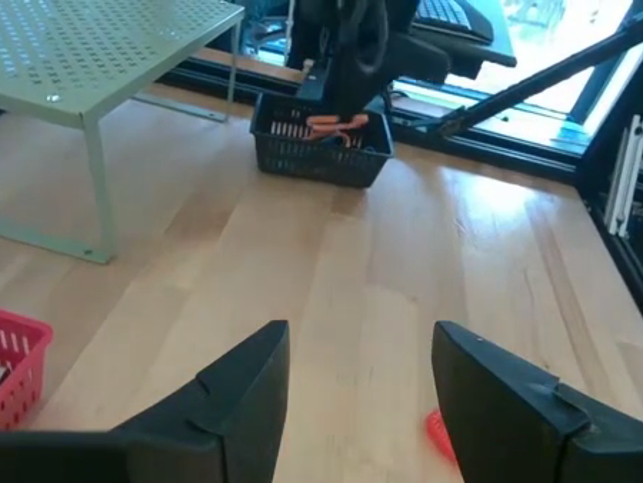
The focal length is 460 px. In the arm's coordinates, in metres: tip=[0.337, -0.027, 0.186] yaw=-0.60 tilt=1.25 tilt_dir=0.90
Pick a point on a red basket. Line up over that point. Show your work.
Red basket: pixel (22, 336)
Spot straight below the gripper: below the image
Offset right in the image ≈ -0.151 m
Offset up in the image ≈ 0.102 m
Image right, in the arm's axes = (cos(yaw), sin(yaw)) = (cos(-0.60), sin(-0.60)) = (0.825, -0.565)
Image up, in the arm's axes = (-sin(yaw), cos(yaw)) = (0.565, 0.825)
Move = offset right × image right + offset up × image up = -0.151 × (0.825, -0.565) + 0.102 × (0.565, 0.825) = (-0.067, 0.169) m
Goal = tip + move = (0.337, -0.027) + (-0.067, 0.169) = (0.270, 0.142) m
Length of the move = √((-0.067)² + 0.169²) = 0.182 m
Already lined up (within 0.02 m)? 0.182 ≥ 0.02, so no
